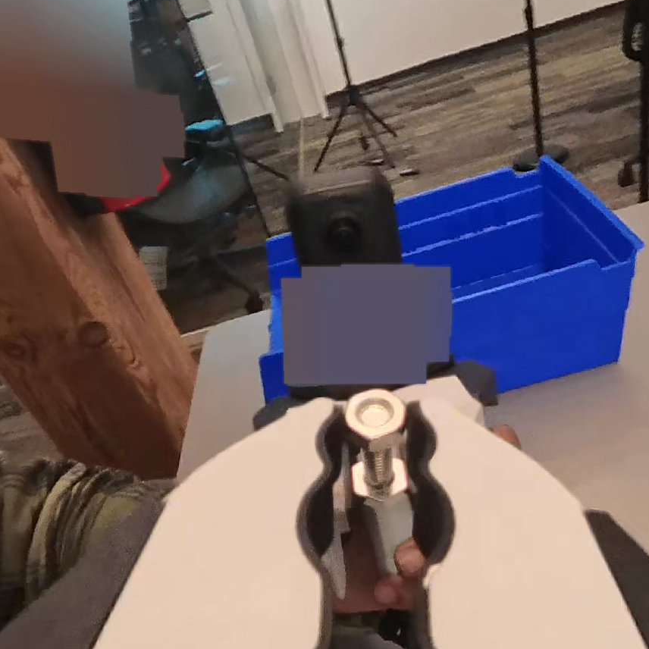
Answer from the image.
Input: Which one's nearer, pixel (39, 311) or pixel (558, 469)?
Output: Going with pixel (558, 469).
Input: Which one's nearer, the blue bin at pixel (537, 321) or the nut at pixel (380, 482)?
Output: Going with the nut.
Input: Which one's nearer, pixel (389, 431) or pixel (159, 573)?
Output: Going with pixel (159, 573).
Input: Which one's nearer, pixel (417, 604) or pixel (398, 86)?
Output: Going with pixel (417, 604).
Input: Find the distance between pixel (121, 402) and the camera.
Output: Roughly 81.9cm from the viewpoint.
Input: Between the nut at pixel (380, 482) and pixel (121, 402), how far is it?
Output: Around 74.2cm, point to point.
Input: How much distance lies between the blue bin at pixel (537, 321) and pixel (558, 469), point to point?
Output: Close to 11.1cm.
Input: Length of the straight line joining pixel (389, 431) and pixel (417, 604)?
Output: Close to 5.5cm.
